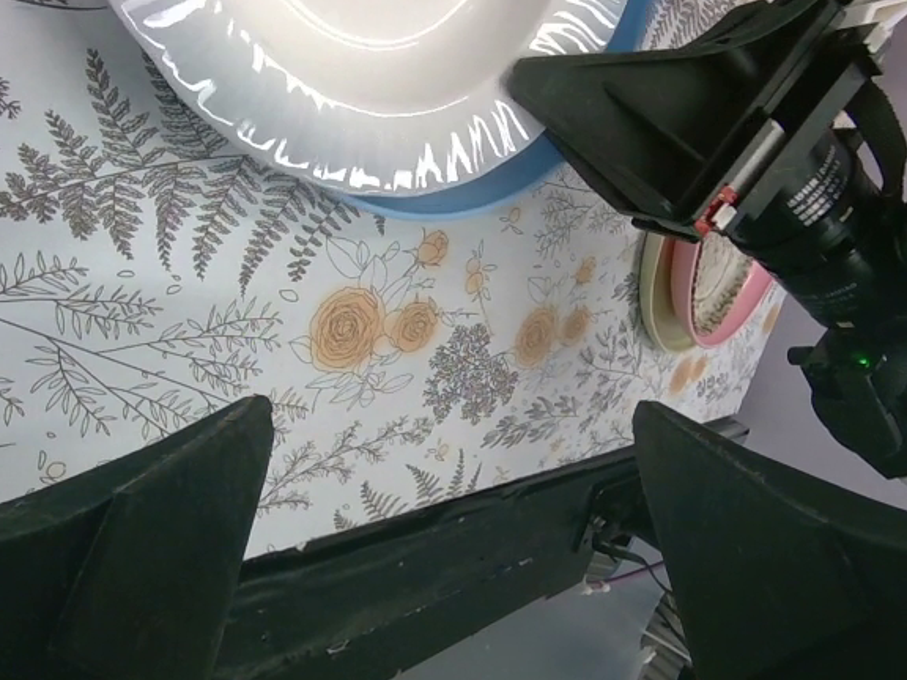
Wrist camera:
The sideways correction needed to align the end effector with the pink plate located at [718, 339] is 21.8cm right.
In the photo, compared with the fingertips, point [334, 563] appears lower.
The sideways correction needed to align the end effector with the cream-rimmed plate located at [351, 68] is 3.4cm left.
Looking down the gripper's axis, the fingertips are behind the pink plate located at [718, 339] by 24.7cm.
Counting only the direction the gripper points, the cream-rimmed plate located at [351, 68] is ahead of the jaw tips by 11.8cm.
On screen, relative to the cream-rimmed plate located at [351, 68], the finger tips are lower.
